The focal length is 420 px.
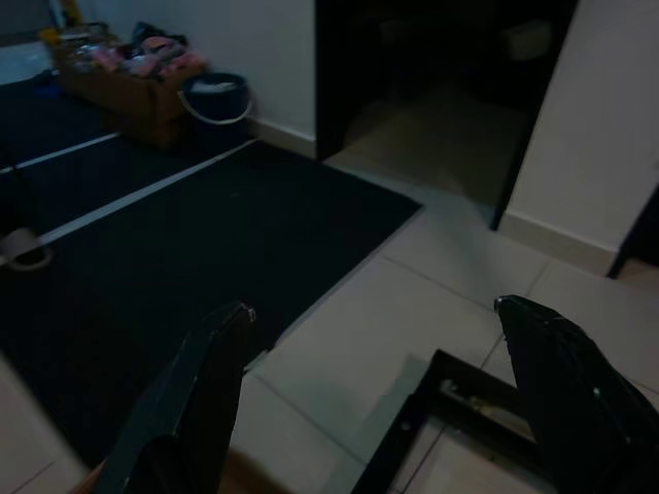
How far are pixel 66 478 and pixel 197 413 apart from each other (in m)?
0.957

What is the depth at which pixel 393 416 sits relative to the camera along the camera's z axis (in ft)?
2.944

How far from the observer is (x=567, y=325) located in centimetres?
8.9

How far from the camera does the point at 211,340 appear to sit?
84 millimetres

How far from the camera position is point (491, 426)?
2.544 feet

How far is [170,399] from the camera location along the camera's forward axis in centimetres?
7.0

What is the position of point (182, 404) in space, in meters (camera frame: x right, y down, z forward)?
(-0.025, 0.026, 0.069)

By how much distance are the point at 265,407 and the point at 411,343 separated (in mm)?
379

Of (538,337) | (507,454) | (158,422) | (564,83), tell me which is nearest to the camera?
(158,422)

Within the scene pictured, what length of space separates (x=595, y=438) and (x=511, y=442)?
0.808m

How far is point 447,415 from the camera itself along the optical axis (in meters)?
0.804

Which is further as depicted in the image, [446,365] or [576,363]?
[446,365]

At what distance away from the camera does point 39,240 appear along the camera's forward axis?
1265mm

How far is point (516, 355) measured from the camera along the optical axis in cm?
10.0

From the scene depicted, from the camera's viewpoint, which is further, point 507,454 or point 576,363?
point 507,454

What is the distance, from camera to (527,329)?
0.313 feet

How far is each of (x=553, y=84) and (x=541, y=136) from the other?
13.9 cm

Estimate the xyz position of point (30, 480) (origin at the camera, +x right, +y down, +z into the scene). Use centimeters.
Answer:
(-56.7, 43.8, 78.9)

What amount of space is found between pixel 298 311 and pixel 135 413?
1042 millimetres

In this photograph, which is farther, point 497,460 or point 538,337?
point 497,460

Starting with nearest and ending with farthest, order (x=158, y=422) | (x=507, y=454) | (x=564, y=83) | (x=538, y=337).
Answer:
1. (x=158, y=422)
2. (x=538, y=337)
3. (x=507, y=454)
4. (x=564, y=83)

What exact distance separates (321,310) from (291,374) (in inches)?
7.91

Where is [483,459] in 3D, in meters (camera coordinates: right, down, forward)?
(0.304, 0.426, 0.837)
